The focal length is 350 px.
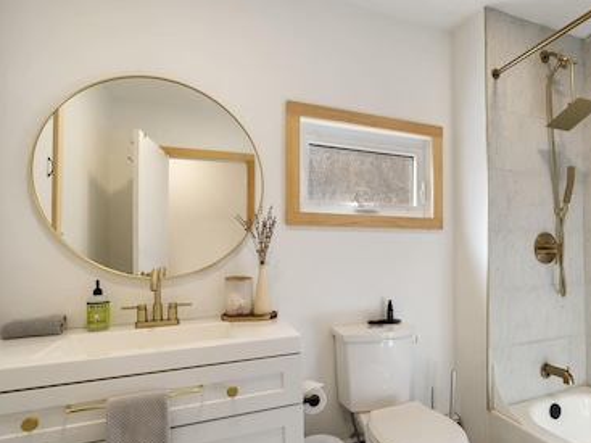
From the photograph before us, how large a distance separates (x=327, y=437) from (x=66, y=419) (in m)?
0.96

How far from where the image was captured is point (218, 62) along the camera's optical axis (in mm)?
1680

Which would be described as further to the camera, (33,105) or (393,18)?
(393,18)

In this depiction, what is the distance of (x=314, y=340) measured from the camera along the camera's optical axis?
1.64m

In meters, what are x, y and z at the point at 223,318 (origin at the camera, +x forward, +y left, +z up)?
(1.51, 0.28, -0.42)

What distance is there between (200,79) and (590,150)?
6.96 feet

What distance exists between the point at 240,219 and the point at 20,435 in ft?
3.15

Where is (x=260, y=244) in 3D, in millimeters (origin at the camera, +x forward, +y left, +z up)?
(1612, 130, -113)

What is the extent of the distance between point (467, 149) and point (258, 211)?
1161 mm

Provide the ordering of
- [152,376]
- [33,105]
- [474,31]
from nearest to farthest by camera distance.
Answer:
[152,376] < [33,105] < [474,31]

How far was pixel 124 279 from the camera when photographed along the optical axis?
1519mm

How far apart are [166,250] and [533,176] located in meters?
1.87

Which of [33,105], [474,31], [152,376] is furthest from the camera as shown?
[474,31]

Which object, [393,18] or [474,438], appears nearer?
[474,438]

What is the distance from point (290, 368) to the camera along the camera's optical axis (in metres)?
1.11

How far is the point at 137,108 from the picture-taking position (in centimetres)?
158

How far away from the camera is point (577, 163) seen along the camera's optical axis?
183 cm

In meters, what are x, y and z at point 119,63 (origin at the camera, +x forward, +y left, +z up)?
(1.59, 0.65, 0.60)

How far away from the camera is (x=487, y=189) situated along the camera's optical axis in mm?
1654

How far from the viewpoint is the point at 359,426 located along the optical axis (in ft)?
4.95

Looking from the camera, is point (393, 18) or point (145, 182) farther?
point (393, 18)

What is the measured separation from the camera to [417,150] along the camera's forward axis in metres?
1.91

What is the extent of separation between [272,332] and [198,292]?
491 mm
